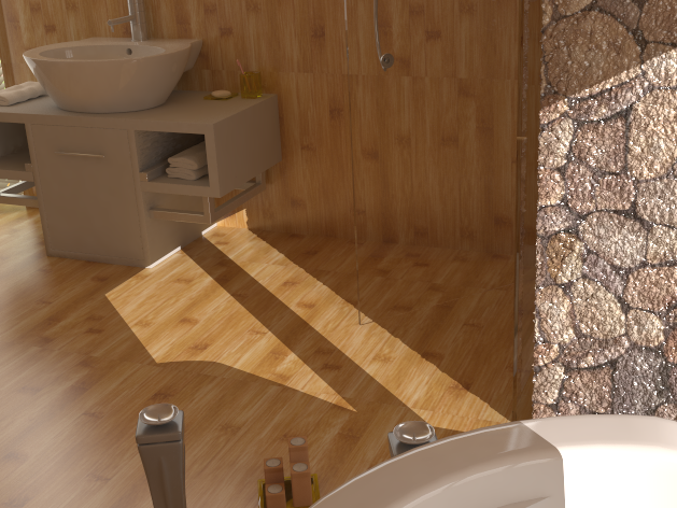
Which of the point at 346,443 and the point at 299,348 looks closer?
the point at 346,443

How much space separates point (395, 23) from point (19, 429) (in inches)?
59.8

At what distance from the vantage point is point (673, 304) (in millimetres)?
2086

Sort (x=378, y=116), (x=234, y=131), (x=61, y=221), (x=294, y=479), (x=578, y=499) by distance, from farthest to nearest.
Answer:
(x=61, y=221) → (x=234, y=131) → (x=378, y=116) → (x=294, y=479) → (x=578, y=499)

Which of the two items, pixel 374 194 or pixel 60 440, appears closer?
pixel 60 440

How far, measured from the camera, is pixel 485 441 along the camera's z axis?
1.13m

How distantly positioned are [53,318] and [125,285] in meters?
0.32

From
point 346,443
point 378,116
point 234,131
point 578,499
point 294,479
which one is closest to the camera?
point 578,499

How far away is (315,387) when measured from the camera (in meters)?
2.68

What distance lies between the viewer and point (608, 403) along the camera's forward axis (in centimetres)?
223

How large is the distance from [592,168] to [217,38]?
2.05 m

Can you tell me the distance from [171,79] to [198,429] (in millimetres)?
1530

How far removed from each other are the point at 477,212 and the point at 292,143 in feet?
3.19

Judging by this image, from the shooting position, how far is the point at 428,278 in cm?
306

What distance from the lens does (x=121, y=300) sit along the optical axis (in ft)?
10.9

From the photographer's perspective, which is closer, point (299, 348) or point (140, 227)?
point (299, 348)

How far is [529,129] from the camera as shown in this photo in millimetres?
2074

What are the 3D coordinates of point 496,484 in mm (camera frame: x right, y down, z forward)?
(181, 263, 1088)

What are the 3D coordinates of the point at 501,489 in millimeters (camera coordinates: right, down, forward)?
(186, 269, 1092)

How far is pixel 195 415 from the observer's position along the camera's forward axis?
257 cm

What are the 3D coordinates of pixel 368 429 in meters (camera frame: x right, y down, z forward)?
(0.08, 0.45, 2.46)

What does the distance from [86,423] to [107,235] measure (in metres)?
1.20

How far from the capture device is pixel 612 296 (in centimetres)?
213
